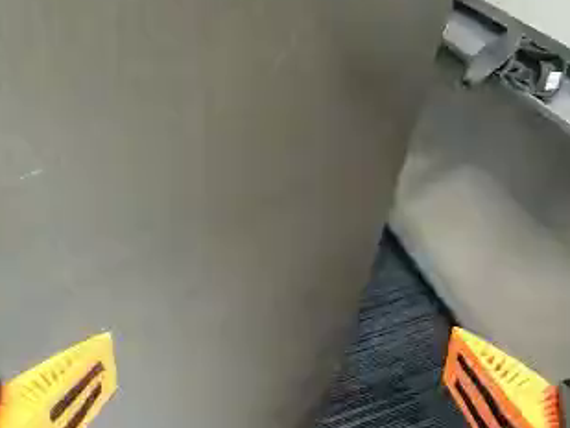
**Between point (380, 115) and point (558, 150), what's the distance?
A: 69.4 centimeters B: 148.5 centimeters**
A

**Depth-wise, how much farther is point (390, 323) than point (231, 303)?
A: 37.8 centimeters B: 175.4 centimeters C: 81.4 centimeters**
C

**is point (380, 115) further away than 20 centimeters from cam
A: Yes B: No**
A

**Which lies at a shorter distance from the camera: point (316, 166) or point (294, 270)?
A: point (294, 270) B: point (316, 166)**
B

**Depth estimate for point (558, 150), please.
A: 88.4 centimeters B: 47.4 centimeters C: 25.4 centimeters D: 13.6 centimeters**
A

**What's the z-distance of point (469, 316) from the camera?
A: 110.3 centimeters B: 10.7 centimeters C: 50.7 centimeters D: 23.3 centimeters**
A

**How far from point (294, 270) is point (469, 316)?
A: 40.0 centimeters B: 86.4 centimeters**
B

